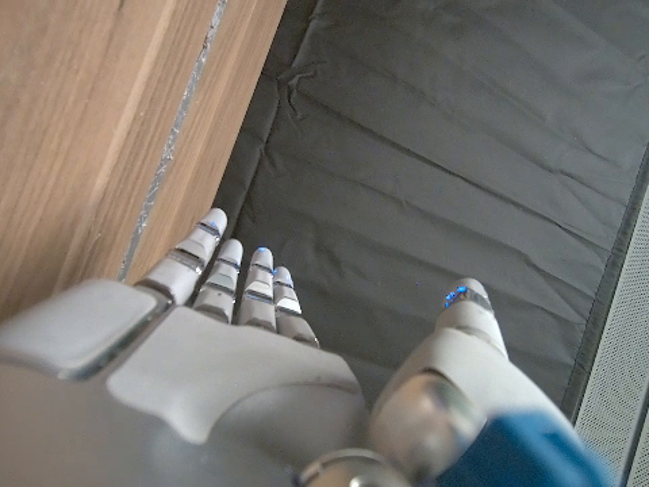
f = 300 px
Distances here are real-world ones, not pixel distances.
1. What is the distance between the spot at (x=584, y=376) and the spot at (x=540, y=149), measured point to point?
452 millimeters
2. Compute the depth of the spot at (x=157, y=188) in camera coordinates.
276 millimeters
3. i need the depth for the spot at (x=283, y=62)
552 millimeters
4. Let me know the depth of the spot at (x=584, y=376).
666 millimeters
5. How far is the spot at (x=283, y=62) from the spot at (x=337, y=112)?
126 millimeters
